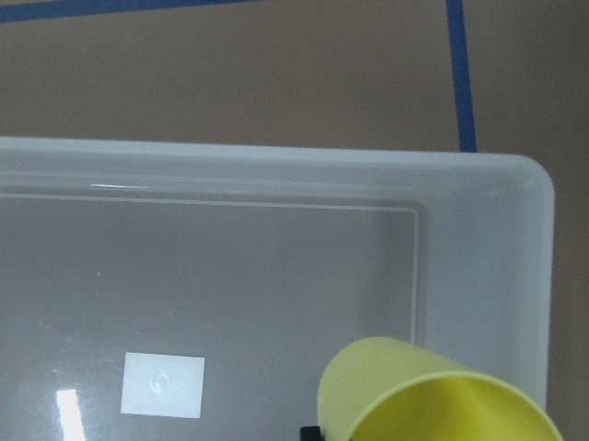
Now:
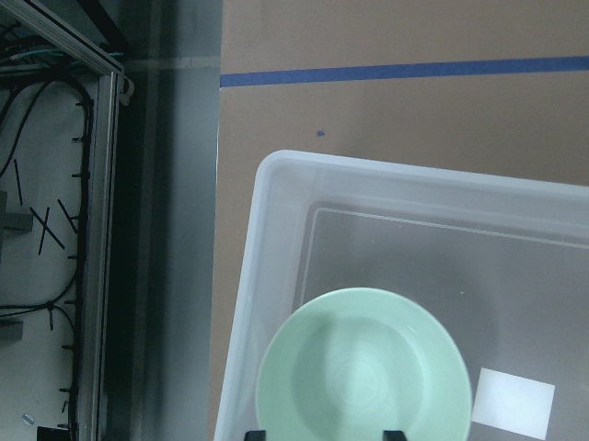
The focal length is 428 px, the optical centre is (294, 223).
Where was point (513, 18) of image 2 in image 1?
out of view
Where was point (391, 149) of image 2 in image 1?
[1, 110]
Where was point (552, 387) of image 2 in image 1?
[201, 360]
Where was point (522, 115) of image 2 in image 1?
[145, 60]
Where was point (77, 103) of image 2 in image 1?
out of view
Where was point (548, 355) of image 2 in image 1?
[193, 326]
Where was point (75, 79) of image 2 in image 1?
out of view
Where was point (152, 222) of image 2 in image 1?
out of view
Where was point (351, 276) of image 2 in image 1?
out of view
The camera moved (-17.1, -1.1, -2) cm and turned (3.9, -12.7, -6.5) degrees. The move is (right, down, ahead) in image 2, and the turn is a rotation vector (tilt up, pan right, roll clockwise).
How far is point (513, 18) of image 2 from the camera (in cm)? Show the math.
In image 1: out of view, so can't triangulate
Depth by eye ≈ 29.0 cm
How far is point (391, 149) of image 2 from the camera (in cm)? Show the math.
In image 1: (1, 110)
Lens distortion: small
With the camera's turn undone = (1, 110) rotated by (-3.9, 12.7, 6.5) degrees = (138, 128)
Disparity in x = 138 - 391 = -253 px
Pixels from centre = 138 - 294 = -156 px
Depth = (focal length * move right - pixels from centre * move ahead) / disparity = (428 * (-17.1) - (-156) * (-2)) / (-253) = (-7318.8 - 312) / (-253) = -7630.8 / (-253) = 30.2 cm
